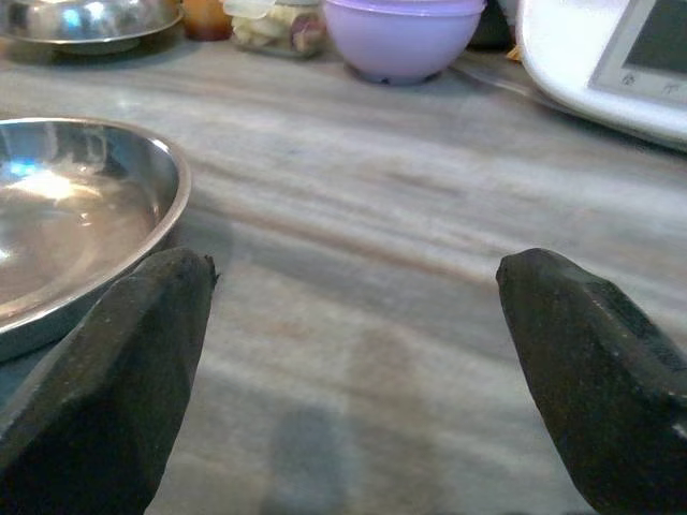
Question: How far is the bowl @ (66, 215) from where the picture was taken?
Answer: 7.5 inches

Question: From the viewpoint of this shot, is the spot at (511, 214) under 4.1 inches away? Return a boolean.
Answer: false

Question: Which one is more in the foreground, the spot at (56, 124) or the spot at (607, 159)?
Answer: the spot at (56, 124)

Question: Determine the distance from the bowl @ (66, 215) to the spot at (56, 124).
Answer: 1.8 inches

